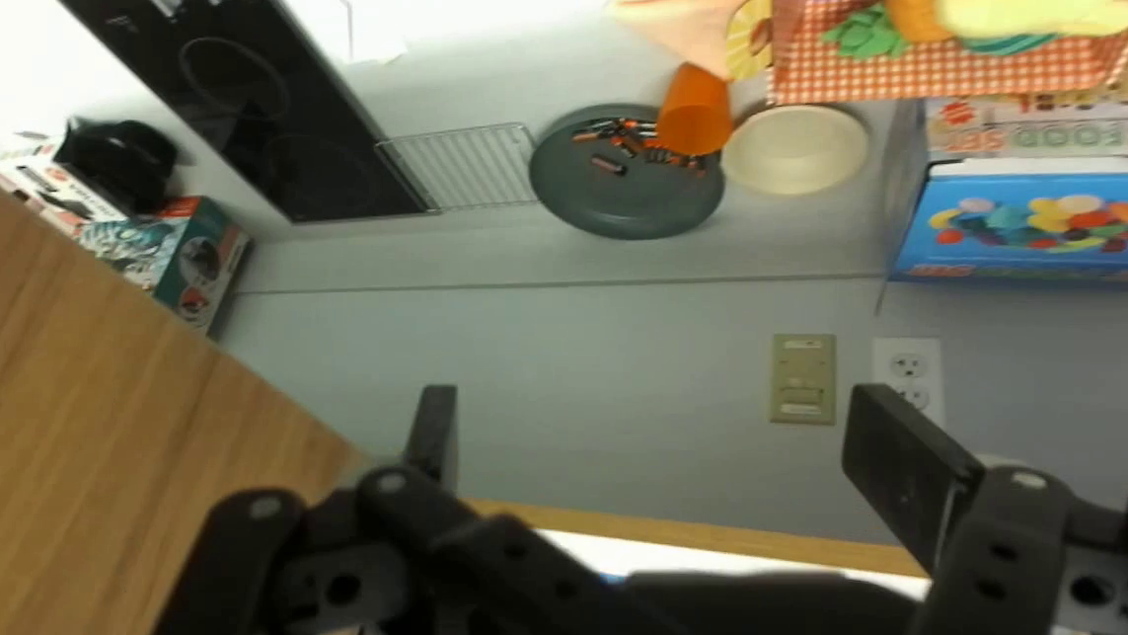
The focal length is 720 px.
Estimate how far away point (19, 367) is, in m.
0.28
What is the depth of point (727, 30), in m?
0.60
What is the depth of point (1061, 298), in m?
0.80
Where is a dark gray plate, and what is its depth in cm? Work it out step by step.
Pixel: (651, 203)
Endpoints: (530, 172), (720, 172)
Span in pixels = 720 − 530 = 190 px
True span ≈ 24.7 cm
Depth = focal length × true span / span in pixels = 720 × 24.7 / 190 = 93.6 cm
